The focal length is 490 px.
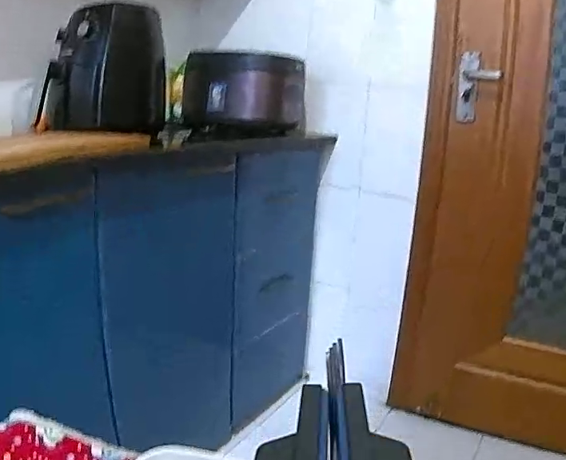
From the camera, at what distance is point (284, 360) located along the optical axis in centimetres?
142.3

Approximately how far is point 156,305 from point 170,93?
697mm

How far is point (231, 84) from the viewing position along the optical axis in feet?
3.726

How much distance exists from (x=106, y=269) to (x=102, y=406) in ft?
0.846

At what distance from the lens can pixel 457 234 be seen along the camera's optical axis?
1204 mm

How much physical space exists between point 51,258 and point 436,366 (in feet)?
3.450

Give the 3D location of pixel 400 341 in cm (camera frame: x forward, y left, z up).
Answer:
(134.5, -33.5, -31.6)

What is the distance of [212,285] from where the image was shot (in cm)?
105.8

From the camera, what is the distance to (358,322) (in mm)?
1436

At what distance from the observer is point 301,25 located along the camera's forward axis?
1.346 meters

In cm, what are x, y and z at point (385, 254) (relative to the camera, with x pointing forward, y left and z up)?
(135.2, -28.7, -6.8)

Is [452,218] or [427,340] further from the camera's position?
[427,340]

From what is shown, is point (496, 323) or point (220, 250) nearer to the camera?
point (220, 250)

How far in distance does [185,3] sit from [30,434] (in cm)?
140.0

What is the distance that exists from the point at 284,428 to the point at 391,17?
3.867ft

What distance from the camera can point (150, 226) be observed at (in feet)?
2.826

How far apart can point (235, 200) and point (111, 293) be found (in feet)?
1.209

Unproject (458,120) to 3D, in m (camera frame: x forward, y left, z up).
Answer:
(1.150, -0.432, 0.280)

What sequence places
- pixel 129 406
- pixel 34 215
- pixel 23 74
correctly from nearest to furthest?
pixel 34 215
pixel 129 406
pixel 23 74

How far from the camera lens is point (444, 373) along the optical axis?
1288 millimetres

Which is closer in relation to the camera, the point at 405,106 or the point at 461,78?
the point at 461,78

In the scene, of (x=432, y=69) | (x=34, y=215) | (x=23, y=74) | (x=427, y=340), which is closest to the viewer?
(x=34, y=215)

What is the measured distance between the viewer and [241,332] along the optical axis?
1191 mm
